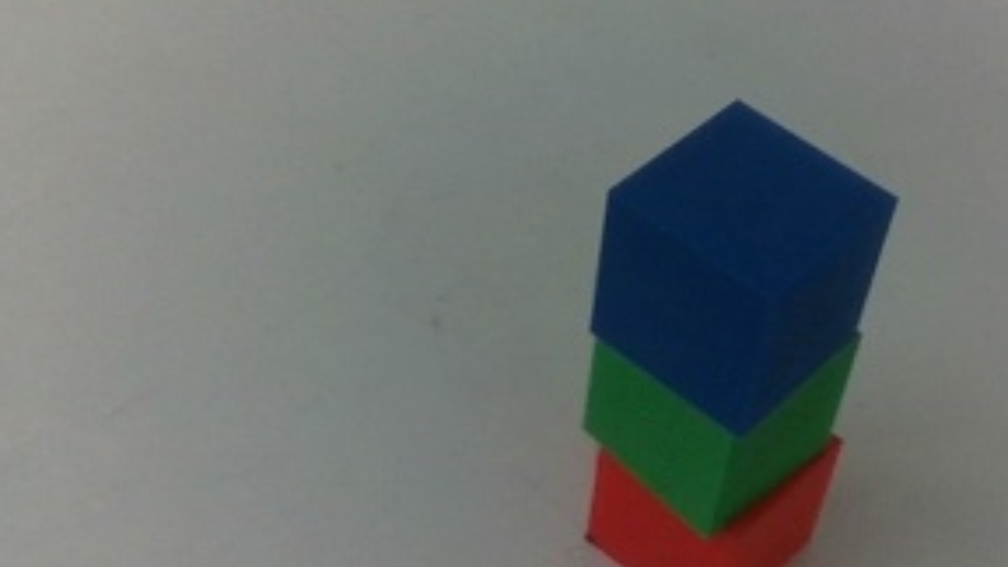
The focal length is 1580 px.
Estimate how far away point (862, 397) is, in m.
0.527
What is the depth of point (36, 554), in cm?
44.9
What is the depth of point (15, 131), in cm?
56.3
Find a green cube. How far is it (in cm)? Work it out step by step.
Pixel: (705, 463)
Endpoints: (596, 438), (827, 435)
Apparent size = sqrt((827 - 596)**2 + (438 - 435)**2) = 231 px
True size ~ 6.2 cm
Depth = focal length * true size / apparent size = 1580 * 6.2 / 231 = 42.4 cm
